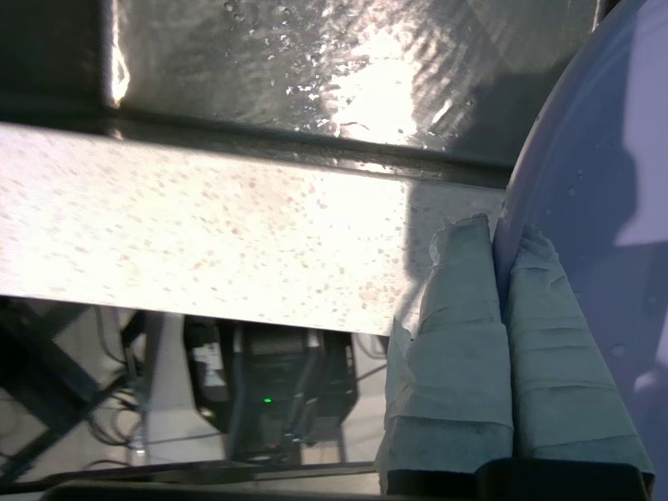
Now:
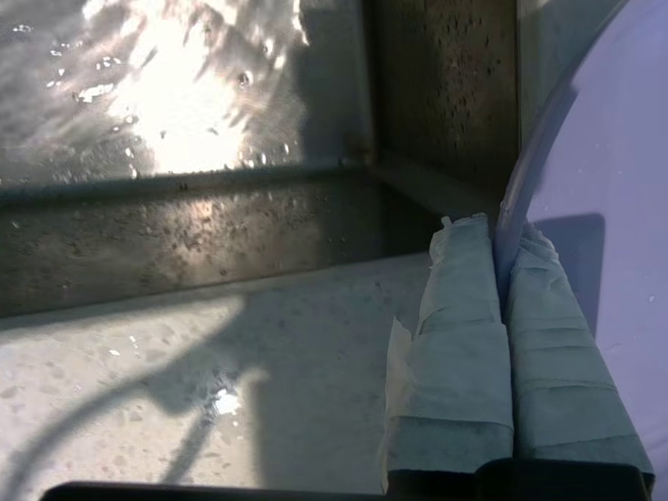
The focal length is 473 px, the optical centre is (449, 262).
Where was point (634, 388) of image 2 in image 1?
out of view
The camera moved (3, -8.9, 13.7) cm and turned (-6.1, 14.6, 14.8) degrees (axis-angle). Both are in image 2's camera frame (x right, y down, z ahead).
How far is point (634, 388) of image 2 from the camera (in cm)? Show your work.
Same point in image 1: out of view, so can't triangulate
Depth ≈ 18.6 cm
